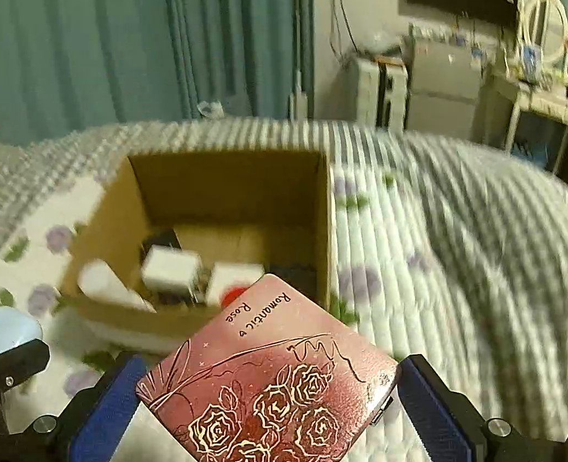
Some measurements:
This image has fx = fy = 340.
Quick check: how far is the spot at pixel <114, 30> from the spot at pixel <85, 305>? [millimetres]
approximately 1672 mm
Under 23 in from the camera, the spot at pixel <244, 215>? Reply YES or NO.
YES
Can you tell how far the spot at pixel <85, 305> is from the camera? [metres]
approximately 0.232 m
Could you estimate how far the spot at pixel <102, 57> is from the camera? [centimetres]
approximately 127.2 cm
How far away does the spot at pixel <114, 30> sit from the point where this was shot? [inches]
approximately 51.8 in
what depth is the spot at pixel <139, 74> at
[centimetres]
approximately 163.5 cm
